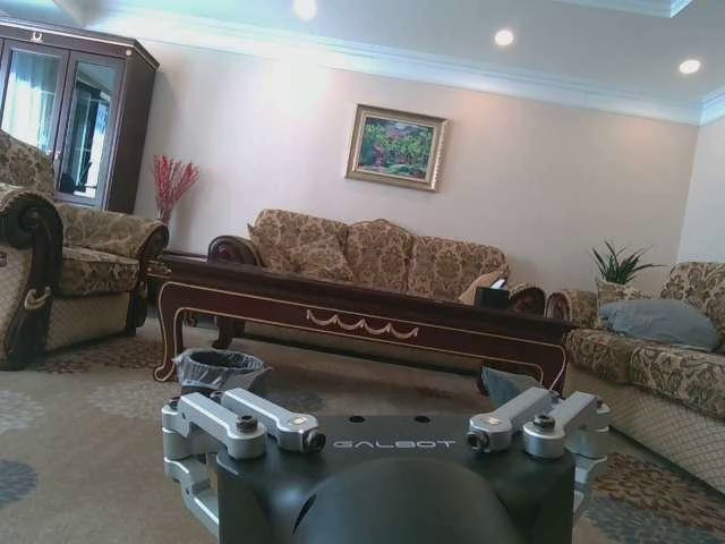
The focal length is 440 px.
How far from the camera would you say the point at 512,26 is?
322.7 centimetres

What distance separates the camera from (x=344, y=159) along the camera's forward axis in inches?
151.78

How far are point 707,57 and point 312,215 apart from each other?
320.7 centimetres

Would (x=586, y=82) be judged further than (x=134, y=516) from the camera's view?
Yes

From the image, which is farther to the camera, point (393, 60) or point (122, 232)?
point (393, 60)

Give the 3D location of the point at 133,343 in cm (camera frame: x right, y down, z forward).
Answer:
(-117.6, 36.5, 232.2)

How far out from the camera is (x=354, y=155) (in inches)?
151.35

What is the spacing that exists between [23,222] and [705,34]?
13.355ft

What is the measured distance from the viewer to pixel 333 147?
12.645ft

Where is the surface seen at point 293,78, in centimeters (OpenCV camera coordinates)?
(-54.6, -170.2, 384.5)

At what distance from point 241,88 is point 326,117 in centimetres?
78.1

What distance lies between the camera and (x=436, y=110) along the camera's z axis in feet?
12.610

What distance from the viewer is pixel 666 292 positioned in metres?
2.617

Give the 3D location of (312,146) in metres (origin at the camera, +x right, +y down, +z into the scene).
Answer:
(-0.389, -1.110, 3.856)

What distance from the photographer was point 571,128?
3.836m

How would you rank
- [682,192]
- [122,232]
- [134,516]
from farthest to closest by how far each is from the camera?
[682,192]
[122,232]
[134,516]

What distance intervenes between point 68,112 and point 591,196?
172.49 inches

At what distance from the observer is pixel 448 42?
3587 mm

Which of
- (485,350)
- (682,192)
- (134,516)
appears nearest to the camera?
(134,516)

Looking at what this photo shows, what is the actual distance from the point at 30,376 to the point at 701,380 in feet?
7.859

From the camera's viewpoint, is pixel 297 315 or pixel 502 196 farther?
pixel 502 196

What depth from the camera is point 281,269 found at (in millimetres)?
3019

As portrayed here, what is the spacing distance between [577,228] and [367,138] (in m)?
1.978
